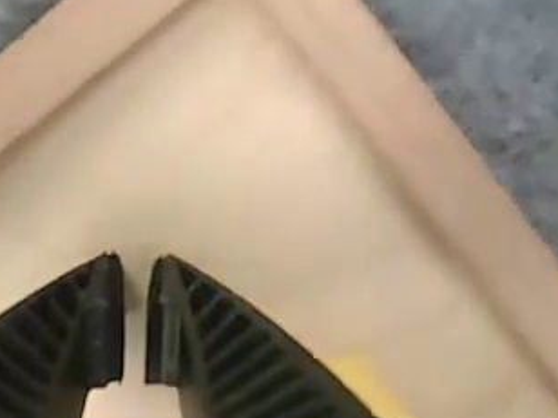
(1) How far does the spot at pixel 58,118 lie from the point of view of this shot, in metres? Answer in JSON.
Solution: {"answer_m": 0.114}
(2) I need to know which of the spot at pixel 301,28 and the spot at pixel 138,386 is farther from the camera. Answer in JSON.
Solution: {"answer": "spot at pixel 138,386"}
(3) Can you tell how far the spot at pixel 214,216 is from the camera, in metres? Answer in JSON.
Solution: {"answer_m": 0.122}
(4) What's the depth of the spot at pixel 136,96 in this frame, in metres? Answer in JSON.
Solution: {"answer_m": 0.115}
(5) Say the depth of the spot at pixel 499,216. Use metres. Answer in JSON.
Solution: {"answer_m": 0.123}
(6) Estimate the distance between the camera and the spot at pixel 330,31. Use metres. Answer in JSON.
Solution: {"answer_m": 0.109}
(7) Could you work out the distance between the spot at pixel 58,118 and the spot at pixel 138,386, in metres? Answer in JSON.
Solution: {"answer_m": 0.045}
